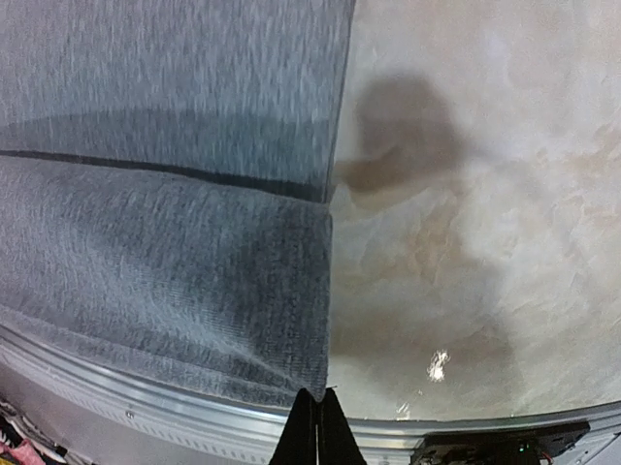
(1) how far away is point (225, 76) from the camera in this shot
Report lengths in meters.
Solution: About 0.13 meters.
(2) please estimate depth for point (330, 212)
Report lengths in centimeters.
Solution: The depth is 15 centimeters.
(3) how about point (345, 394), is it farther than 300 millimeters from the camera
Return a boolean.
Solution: False
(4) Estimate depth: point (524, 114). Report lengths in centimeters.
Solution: About 12 centimeters from the camera.
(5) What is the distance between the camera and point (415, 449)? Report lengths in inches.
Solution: About 10 inches from the camera.
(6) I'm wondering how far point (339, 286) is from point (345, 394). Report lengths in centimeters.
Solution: About 10 centimeters.
